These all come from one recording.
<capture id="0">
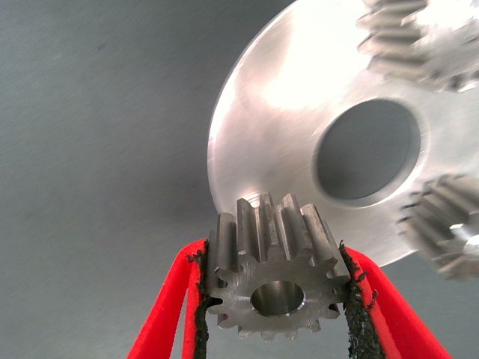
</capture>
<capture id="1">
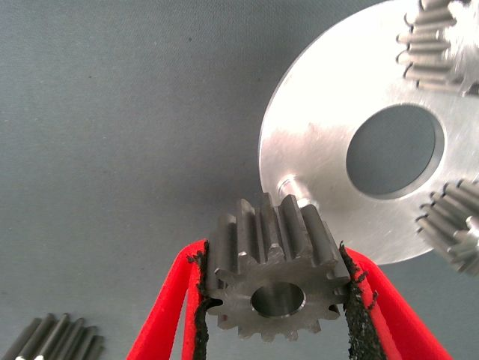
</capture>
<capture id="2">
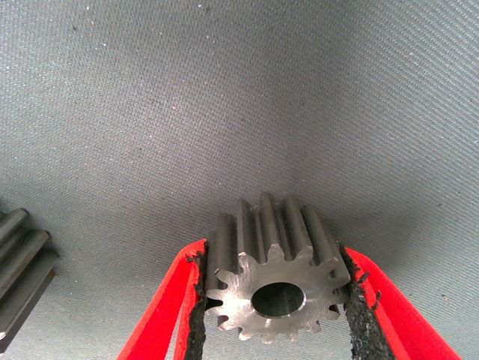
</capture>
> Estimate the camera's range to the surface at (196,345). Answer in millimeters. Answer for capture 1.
Looks like 67 millimetres.
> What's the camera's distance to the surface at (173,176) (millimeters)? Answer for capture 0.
It's roughly 128 millimetres from the lens.
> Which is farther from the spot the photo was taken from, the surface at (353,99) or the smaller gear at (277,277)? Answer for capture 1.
That's the surface at (353,99).
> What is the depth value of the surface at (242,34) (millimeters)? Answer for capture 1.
The depth is 131 millimetres.
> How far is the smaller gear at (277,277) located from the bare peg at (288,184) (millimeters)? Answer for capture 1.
Just about 79 millimetres.
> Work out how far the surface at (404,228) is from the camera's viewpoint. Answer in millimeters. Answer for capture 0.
147 millimetres, roughly.
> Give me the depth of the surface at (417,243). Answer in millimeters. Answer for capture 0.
138 millimetres, roughly.
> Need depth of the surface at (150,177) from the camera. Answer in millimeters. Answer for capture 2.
The depth is 90 millimetres.
